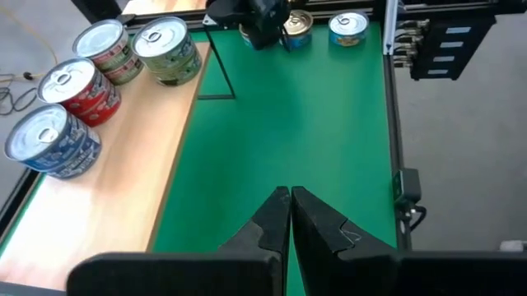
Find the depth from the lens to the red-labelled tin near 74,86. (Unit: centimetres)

Maybe 37.2 centimetres.

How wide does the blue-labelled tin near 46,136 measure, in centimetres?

8.4 centimetres or so.

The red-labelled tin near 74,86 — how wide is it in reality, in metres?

0.068 metres wide.

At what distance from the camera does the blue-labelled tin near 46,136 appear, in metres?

I'd say 0.327 metres.

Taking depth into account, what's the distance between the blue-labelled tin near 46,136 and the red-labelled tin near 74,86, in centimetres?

Somewhere around 8.6 centimetres.

